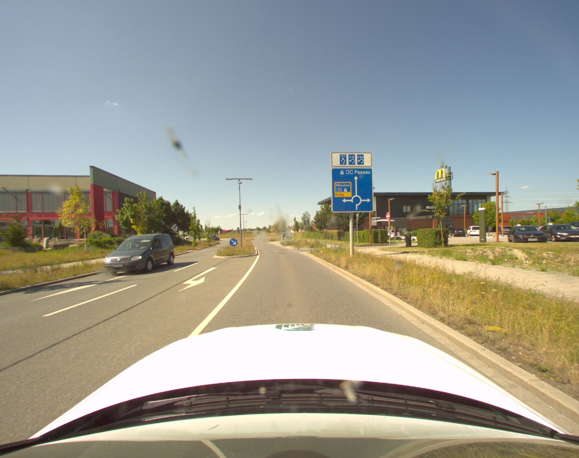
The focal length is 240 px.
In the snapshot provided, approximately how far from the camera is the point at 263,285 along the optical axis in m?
7.32

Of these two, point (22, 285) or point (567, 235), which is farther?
point (567, 235)

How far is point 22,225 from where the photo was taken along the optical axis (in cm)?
2540

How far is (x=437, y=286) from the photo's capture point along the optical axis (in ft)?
17.8

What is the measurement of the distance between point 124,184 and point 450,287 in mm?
52484

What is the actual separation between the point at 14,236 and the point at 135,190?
86.2ft

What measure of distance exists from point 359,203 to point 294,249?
37.6ft

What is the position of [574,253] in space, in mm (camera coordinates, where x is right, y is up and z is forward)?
(15324, -1323, 12706)

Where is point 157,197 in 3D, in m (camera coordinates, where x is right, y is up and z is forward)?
(-22.15, 5.22, 40.80)

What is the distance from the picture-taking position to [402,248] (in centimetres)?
1850

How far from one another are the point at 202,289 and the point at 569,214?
229 feet

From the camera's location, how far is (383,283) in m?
6.31

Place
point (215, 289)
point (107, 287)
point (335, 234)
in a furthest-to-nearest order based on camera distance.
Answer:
point (335, 234) > point (107, 287) > point (215, 289)

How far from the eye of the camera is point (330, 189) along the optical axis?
14044 mm

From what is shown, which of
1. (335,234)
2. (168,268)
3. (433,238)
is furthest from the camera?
(335,234)

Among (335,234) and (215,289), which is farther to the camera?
(335,234)

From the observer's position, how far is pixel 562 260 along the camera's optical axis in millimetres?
12494

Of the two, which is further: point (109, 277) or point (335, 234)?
point (335, 234)

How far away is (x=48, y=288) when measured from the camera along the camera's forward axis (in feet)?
27.6

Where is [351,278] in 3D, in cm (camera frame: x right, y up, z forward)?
(215, -166, 821)

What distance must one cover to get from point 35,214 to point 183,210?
22752mm

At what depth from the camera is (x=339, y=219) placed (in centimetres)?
3394

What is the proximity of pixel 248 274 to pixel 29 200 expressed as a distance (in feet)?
167
